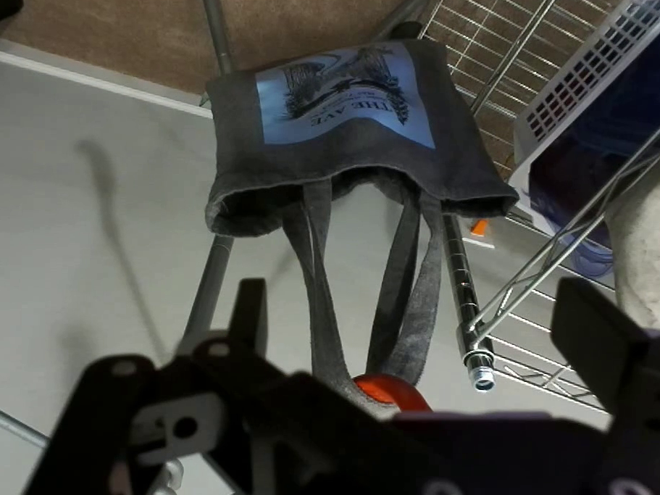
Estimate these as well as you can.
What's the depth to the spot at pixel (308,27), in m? 1.214
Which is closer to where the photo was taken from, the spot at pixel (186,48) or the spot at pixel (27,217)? spot at pixel (27,217)
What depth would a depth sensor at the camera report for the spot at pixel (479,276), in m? 1.145
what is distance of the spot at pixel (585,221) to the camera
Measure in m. 0.397
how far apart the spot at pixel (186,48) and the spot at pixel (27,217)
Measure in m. 0.592
